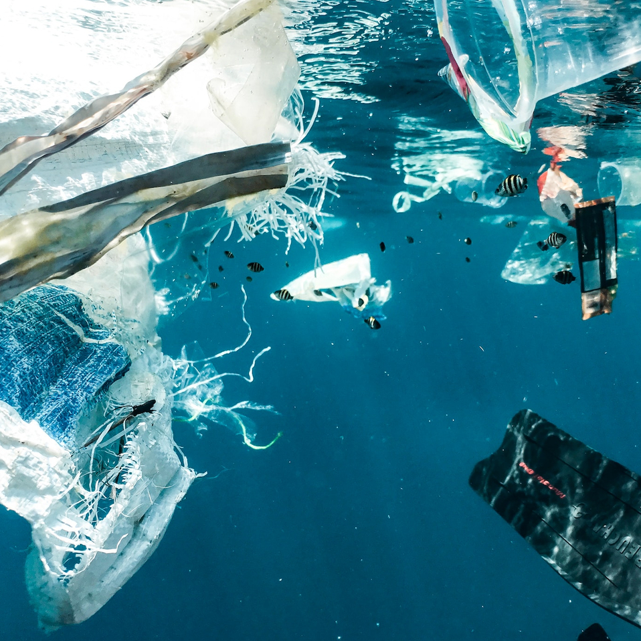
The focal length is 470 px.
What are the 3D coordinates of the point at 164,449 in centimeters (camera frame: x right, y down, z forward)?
(-98, 81, 295)

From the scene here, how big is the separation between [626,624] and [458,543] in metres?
4.94

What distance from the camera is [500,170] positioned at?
42.3ft

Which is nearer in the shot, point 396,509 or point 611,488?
point 611,488

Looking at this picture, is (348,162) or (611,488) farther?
(348,162)

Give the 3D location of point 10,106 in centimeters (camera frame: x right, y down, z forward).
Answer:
(-163, -113, 245)

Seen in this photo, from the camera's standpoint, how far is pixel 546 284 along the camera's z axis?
1158 inches

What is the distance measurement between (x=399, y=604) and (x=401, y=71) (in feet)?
51.9

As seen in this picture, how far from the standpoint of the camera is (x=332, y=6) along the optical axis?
14.0 feet

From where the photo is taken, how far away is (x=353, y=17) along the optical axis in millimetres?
4583

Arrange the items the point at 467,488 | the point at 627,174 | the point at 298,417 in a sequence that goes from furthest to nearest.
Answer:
the point at 298,417 → the point at 467,488 → the point at 627,174

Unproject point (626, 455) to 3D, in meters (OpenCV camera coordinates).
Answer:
(17.12, 7.58, 26.50)

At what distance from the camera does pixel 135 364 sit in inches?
118

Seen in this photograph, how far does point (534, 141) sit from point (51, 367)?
1015 cm

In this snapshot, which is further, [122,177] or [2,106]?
[122,177]

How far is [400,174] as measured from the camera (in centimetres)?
1313

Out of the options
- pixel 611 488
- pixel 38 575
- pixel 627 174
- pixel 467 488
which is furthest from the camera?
pixel 467 488

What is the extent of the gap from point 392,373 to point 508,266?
79.0 ft

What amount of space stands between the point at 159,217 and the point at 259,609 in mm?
18067

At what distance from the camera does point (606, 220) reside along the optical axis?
222 inches

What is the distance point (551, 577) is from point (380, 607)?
6496 mm

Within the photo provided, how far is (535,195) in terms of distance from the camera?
671 inches

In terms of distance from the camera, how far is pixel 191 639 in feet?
49.1
